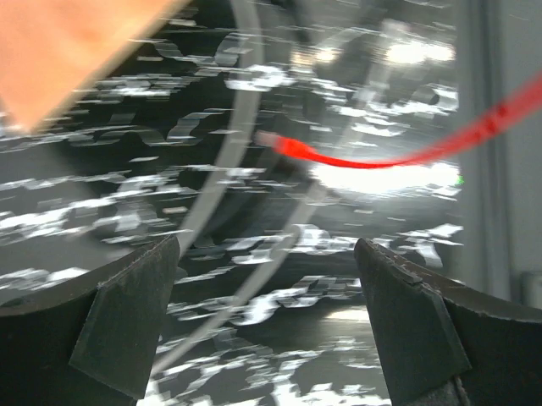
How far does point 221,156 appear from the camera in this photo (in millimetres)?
318

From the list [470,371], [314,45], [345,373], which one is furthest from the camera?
[314,45]

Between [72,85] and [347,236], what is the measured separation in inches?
12.03

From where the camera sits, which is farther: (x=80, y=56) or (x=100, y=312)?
(x=80, y=56)

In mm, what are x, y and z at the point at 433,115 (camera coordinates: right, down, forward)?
(151, -85, 307)

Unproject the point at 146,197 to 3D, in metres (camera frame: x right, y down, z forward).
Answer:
(-0.122, -0.008, 0.320)

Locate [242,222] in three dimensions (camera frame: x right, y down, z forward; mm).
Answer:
(-28, 15, 311)

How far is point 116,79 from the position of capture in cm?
33.3

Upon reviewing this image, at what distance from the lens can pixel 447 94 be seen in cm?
30.8

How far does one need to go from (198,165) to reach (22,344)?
269 mm

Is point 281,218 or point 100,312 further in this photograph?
point 281,218

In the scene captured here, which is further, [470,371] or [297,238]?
[297,238]

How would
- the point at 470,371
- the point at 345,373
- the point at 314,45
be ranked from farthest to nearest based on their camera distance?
the point at 314,45 > the point at 345,373 > the point at 470,371

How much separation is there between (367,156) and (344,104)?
2.17 inches

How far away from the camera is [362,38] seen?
31.9 centimetres

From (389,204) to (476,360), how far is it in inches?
9.77

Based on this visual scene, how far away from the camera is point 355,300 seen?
29.8cm

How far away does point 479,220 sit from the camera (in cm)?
29.7

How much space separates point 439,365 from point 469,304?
0.061 ft

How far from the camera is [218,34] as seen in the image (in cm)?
33.0

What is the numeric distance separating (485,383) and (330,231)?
0.791 ft

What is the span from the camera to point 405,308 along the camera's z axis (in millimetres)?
97

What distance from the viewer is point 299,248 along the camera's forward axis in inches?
12.02
